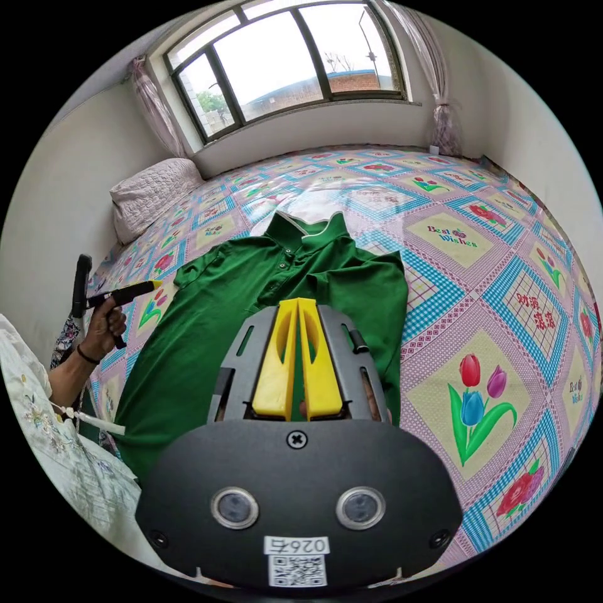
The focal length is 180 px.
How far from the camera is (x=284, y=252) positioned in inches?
15.62

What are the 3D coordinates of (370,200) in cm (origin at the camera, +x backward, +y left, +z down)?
(-46.8, -20.7, -32.4)

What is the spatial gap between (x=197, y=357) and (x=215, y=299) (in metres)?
0.14

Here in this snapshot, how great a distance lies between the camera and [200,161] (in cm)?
138.9

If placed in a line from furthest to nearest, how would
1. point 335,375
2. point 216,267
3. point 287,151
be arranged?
point 287,151 → point 216,267 → point 335,375

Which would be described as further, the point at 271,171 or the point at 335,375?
the point at 271,171

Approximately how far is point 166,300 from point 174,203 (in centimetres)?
167.4

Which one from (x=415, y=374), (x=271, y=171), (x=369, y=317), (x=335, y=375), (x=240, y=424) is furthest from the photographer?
(x=271, y=171)

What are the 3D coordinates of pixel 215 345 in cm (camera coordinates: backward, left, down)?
(-30.5, 16.6, 7.4)

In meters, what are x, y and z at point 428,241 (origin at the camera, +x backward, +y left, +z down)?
(-0.326, -0.284, -0.145)

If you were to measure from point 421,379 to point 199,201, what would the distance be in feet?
4.99

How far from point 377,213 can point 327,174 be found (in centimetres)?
44.4

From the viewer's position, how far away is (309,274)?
12.28 inches

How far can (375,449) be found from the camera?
4.0cm

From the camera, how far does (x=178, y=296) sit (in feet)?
1.34

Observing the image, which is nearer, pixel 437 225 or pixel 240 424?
pixel 240 424

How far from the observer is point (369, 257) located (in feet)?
1.05

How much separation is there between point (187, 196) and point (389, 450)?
2.14 metres

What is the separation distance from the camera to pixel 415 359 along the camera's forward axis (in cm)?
21.4

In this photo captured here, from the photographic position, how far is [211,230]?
24.47 inches

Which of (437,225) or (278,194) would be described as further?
(278,194)

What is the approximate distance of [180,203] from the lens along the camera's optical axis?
1.25 m

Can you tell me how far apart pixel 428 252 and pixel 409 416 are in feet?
1.03
